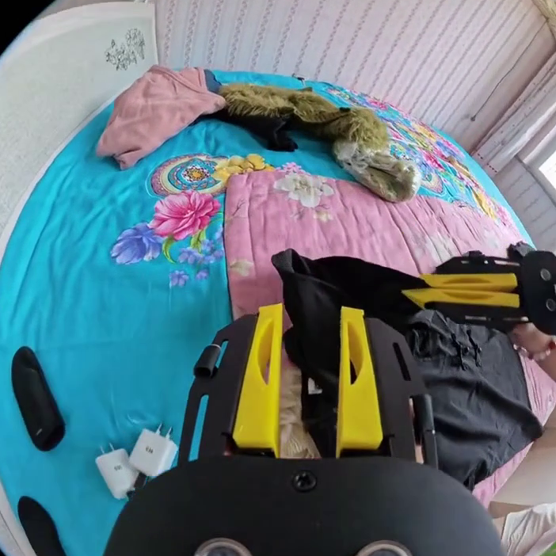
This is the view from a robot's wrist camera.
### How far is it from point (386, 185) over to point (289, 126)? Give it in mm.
About 289 mm.

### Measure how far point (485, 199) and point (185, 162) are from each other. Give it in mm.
About 1228 mm.

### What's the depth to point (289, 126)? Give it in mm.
About 511 mm.

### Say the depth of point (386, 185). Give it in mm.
About 456 mm.

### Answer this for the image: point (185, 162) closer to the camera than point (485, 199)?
Yes.

